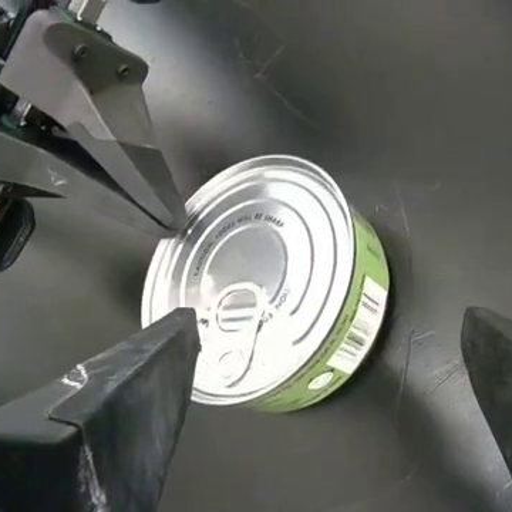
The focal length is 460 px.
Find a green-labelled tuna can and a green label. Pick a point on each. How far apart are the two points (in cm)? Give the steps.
Green-labelled tuna can: at (272, 262), depth ≈ 14.6 cm
Green label: at (322, 376), depth ≈ 13.9 cm
Difference across the image ≈ 3.7 cm
Depth difference = 14.6 − 13.9 = 0.7 cm
Straight-line distance = √(difference across the image² + depth difference²) = √(3.7² + 0.7²) = 3.8 cm
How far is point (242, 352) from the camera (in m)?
0.14
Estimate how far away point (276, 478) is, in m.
0.16
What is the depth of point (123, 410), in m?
0.07
